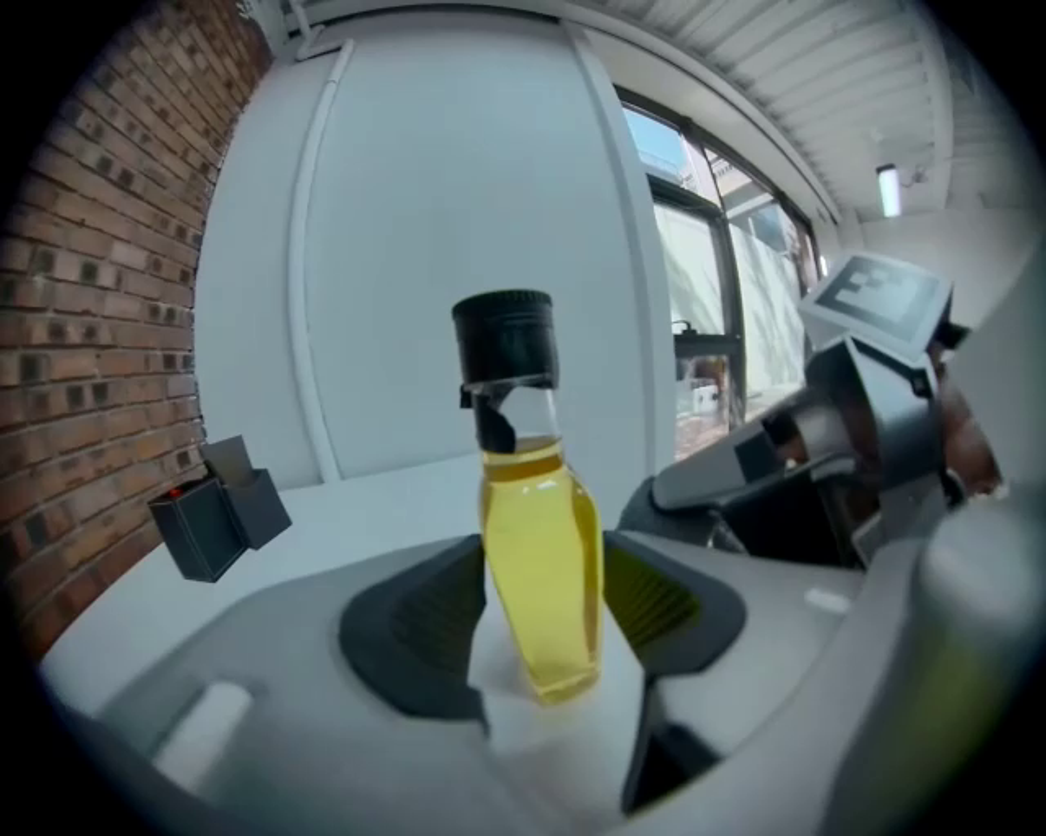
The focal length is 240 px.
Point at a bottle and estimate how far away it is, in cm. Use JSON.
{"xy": [540, 518], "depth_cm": 9.5}
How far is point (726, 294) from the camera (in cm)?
109.0
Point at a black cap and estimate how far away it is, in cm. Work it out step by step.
Location: (507, 338)
Edges: (500, 291), (509, 377)
Size in pixels = √((509 − 500)² + (377 − 291)²) = 86 px
Real size ≈ 3.0 cm
Distance from the camera = focal length × real size ÷ size in pixels = 240 × 3.0 ÷ 86 = 8.4 cm
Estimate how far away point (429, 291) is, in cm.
48.5
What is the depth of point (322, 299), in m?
0.42
